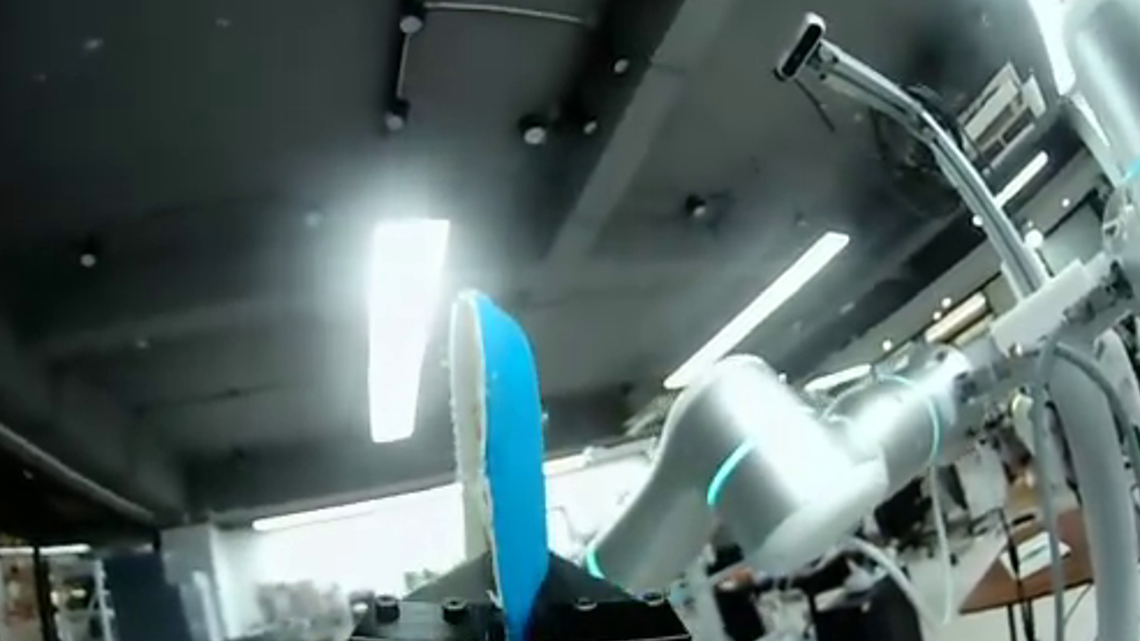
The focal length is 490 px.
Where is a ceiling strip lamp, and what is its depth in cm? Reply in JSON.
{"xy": [408, 246], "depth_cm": 186.2}
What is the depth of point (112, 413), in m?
3.483
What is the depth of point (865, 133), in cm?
263.9
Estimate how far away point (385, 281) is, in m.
2.020
